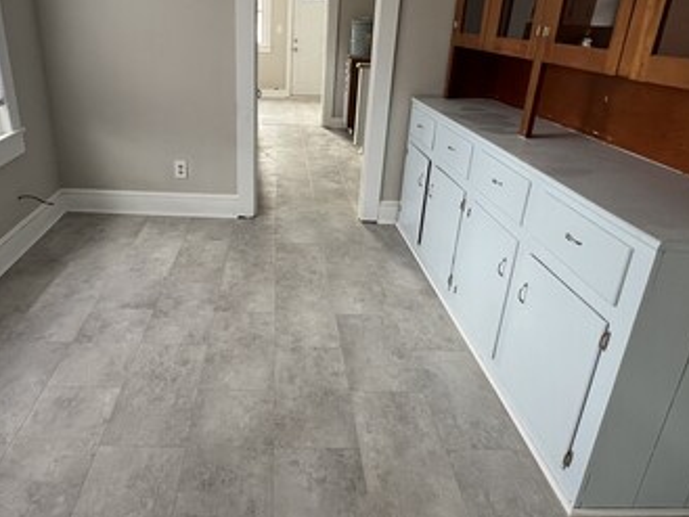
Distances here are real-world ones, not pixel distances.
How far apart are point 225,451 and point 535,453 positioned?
3.52 feet

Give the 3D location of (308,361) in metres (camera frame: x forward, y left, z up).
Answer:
(2.32, 0.17, -0.44)

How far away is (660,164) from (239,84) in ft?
7.96

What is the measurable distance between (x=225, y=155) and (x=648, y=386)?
2.89m

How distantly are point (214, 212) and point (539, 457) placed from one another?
2660 millimetres

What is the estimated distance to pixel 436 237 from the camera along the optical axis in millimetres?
2936

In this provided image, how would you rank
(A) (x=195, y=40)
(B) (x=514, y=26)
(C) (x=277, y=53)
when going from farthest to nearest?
(C) (x=277, y=53)
(A) (x=195, y=40)
(B) (x=514, y=26)

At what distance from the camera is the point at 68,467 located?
167 cm

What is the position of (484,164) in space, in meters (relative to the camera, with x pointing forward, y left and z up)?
(2.31, -0.58, 0.41)

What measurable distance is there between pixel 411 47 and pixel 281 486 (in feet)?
9.05

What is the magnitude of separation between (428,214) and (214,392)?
161 centimetres

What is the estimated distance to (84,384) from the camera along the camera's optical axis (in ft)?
6.66

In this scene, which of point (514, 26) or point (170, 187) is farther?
point (170, 187)

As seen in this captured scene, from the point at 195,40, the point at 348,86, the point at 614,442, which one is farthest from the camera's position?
the point at 348,86

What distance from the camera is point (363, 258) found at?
10.9 feet

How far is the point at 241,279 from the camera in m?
2.94

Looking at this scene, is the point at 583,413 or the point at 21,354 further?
the point at 21,354

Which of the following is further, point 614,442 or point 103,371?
point 103,371

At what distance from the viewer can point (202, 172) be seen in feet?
12.0

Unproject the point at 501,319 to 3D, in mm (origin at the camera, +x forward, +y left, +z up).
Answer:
(2159, -599, -231)

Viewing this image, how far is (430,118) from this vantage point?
305cm

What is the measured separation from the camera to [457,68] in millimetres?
3449

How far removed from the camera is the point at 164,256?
10.3ft
